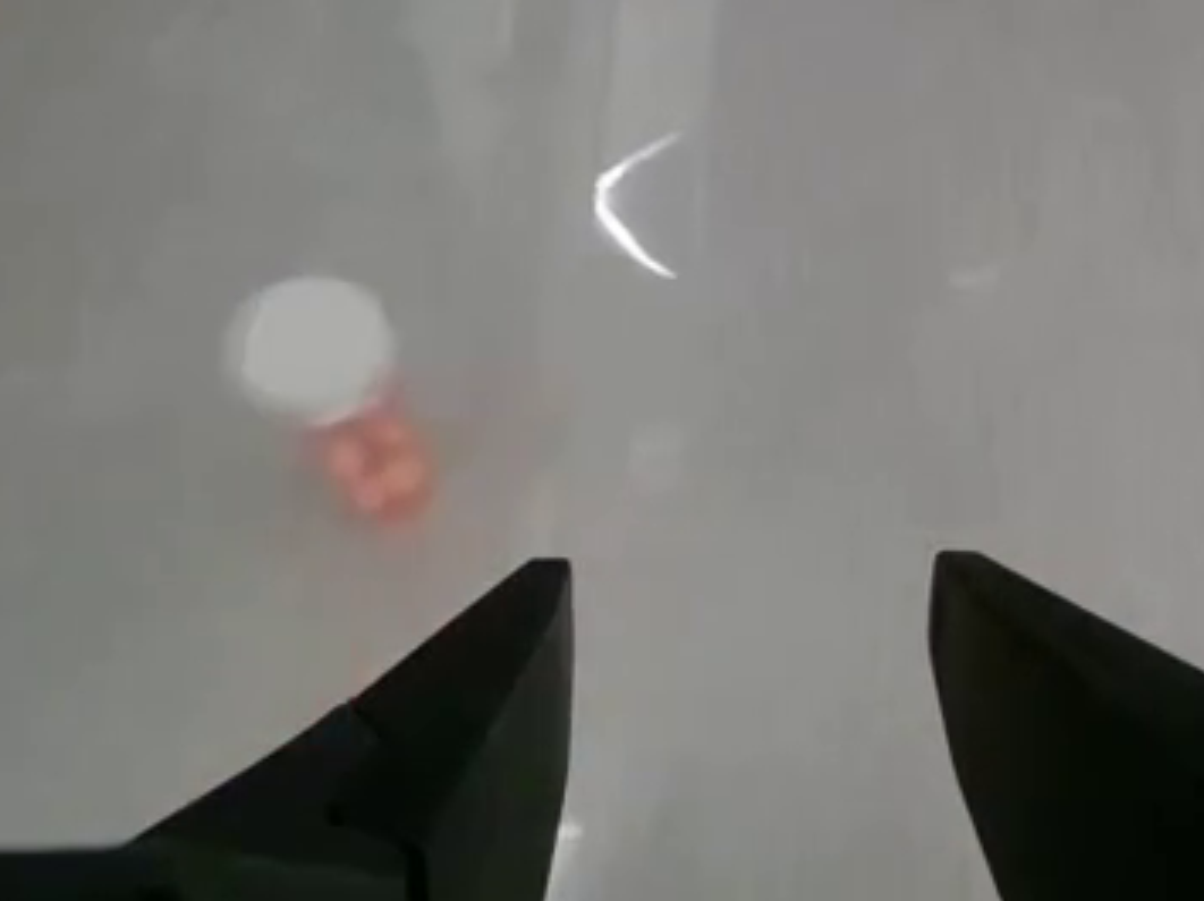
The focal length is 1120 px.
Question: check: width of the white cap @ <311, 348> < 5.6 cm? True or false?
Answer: True.

